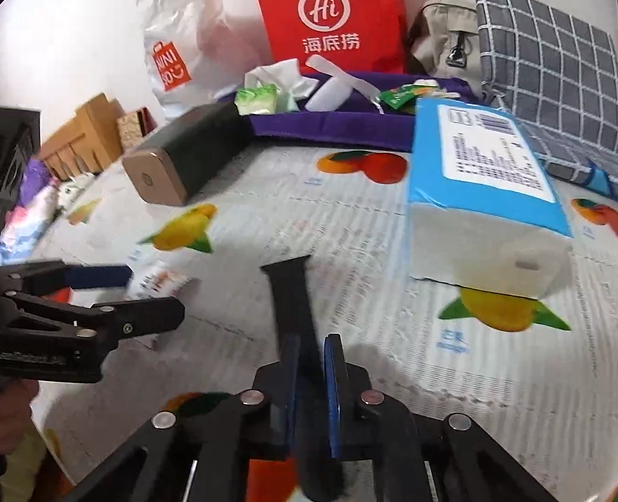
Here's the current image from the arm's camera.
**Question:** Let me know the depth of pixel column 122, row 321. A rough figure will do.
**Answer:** I'd estimate 11 cm.

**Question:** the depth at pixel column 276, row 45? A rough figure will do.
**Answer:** It's roughly 41 cm from the lens.

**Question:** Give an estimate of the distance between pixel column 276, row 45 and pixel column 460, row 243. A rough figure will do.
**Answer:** Roughly 48 cm.

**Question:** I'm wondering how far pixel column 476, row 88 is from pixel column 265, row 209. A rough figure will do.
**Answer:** Looks like 36 cm.

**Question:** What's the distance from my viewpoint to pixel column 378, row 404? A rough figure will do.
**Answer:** It's roughly 7 cm from the lens.

